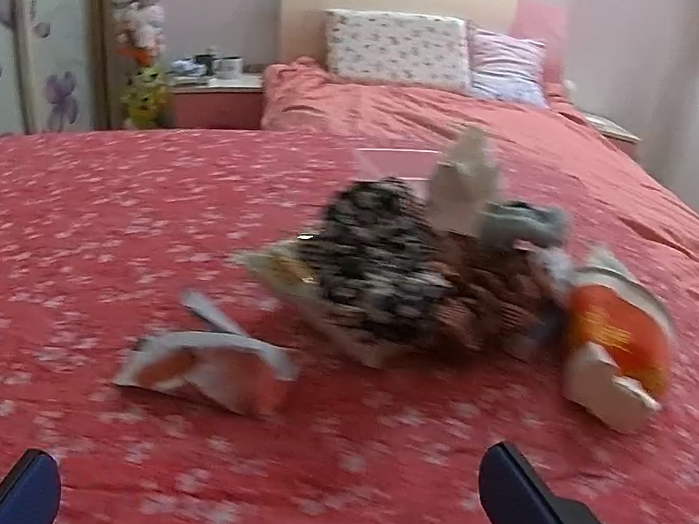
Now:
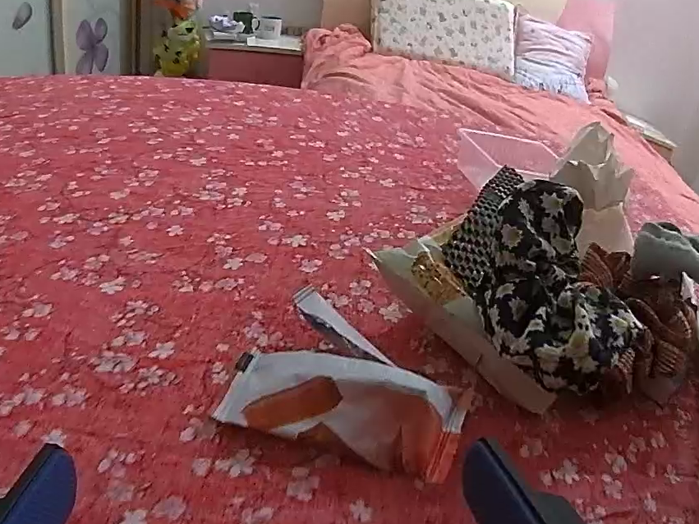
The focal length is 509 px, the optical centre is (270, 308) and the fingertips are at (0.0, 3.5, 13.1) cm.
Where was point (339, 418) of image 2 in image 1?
[198, 375]
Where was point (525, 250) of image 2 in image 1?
[343, 238]
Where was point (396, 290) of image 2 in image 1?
[268, 286]
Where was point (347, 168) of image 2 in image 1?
[255, 195]
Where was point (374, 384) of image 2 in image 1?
[222, 348]
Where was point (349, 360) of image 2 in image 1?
[206, 333]
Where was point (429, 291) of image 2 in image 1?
[282, 281]
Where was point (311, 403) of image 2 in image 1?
[177, 365]
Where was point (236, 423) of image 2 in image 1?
[130, 385]
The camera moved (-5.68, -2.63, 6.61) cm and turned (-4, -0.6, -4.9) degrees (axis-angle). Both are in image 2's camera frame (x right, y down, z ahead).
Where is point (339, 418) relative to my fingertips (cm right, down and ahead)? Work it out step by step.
Same point in image 1: (198, 375)
Lens distortion: small
Without the rotation = (198, 375) rotated by (4, 0.6, 4.9) degrees = (200, 333)
Parallax in x = 200 - 339 = -139 px
Pixels from centre = 200 - 270 = -70 px
Depth = (focal length × move right - pixels from centre × move ahead) / parallax = (509 × (-5.68) - (-70) × 6.61) / (-139) = (-2891.12 - (-462.7)) / (-139) = -2428.42 / (-139) = 17.5 cm
Right of the camera = (x - centre x) × depth / focal length = (339 - 270) × 17.5 / 509 = 2.4 cm
Down from the camera = (y - centre y) × depth / focal length = (418 - 308) × 17.5 / 509 = 3.8 cm
From the fingertips = (right, down, depth) - fingertips = (2.4, 3.8, 17.5) - (0.0, 3.5, 13.1) = (2.4, 0.3, 4.4) cm
Would closing now pinch that exact spot? no
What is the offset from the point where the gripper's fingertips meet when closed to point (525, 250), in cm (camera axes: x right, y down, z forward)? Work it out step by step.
Same point in image 1: (343, 238)
Lens distortion: too large to triangulate
Depth by eye ≈ 17.8 cm
Right of the camera ≈ 9.8 cm
Down from the camera ≈ -2.2 cm
From the fingertips = (right, down, depth) - fingertips = (9.8, -2.2, 17.8) - (0.0, 3.5, 13.1) = (9.8, -5.7, 4.7) cm
Would closing now pinch that exact spot? no
